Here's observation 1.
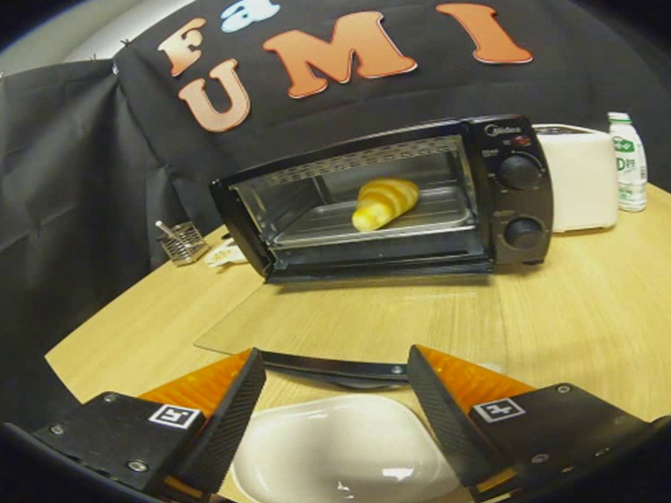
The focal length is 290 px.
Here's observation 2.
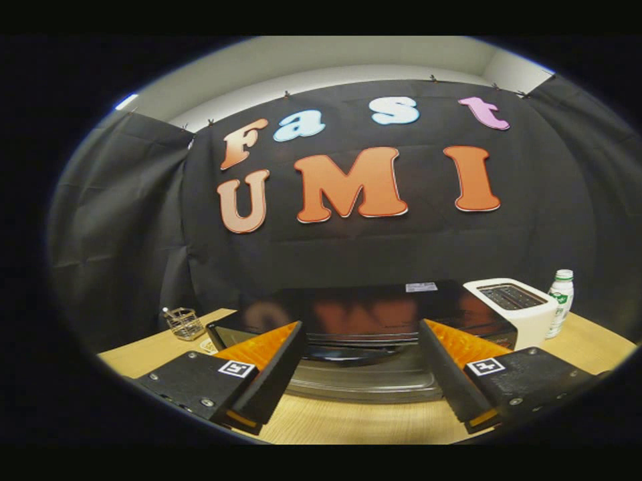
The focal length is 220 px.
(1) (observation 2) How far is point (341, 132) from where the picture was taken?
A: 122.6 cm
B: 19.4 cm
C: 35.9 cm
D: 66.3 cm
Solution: D
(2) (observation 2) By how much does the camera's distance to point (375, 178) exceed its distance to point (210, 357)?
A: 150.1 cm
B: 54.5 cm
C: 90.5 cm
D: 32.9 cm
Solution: B
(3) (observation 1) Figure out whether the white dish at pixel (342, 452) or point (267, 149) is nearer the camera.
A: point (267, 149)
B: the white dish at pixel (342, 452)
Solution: B
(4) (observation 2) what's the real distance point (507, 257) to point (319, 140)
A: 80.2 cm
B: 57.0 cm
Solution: A
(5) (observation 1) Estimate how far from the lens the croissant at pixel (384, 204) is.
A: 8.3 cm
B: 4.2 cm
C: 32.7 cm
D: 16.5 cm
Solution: C
